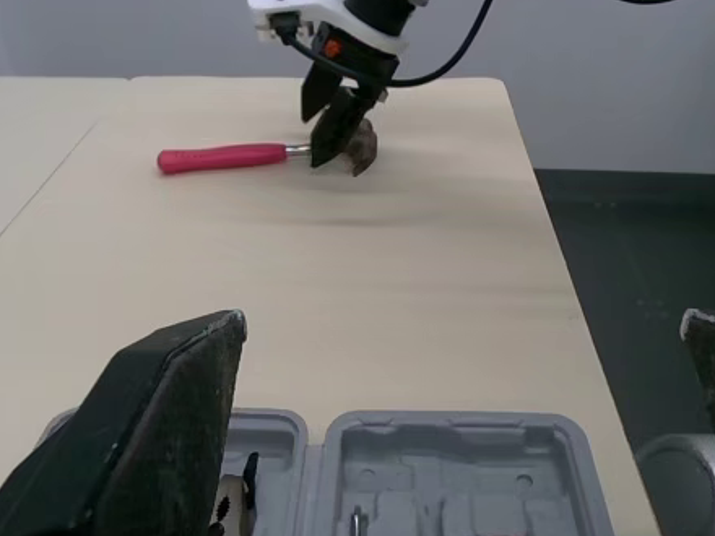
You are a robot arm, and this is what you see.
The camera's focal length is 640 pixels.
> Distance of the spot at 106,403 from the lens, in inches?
Roughly 2.7in from the viewpoint.
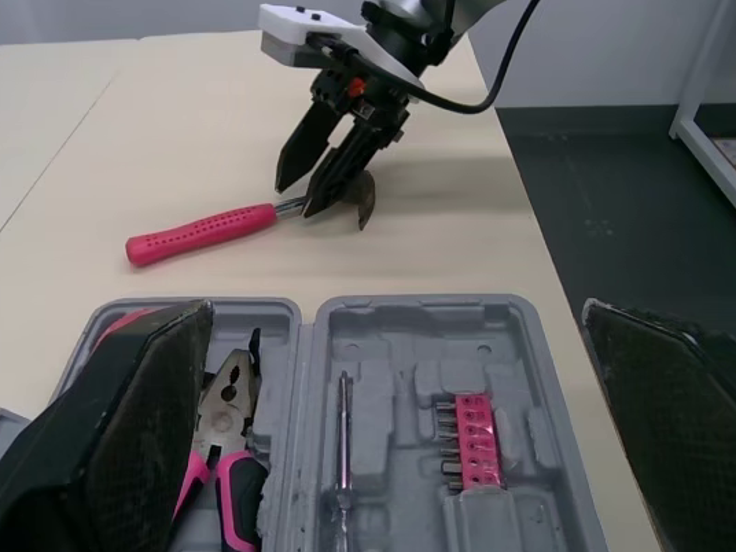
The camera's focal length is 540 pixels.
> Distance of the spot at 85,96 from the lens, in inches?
Roughly 21.2in from the viewpoint.
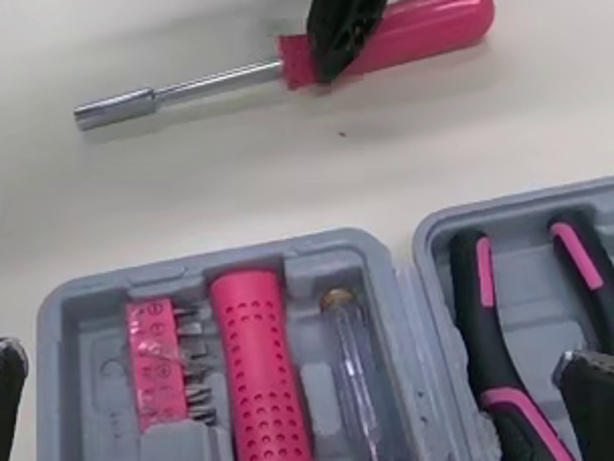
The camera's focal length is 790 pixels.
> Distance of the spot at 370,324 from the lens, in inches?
Roughly 9.7in from the viewpoint.
